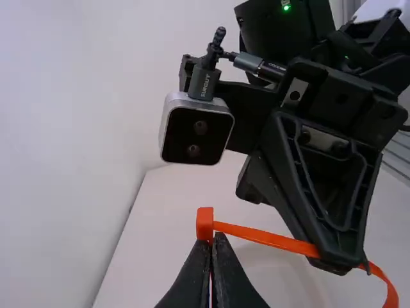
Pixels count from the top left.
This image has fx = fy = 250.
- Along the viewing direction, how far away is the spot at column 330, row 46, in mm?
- 214 mm
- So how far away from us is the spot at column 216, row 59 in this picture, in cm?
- 14.5 cm
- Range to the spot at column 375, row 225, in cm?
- 45.7 cm
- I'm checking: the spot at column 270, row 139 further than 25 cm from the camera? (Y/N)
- N
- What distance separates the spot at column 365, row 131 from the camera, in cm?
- 14.2 cm
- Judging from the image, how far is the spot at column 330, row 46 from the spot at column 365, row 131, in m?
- 0.109 m
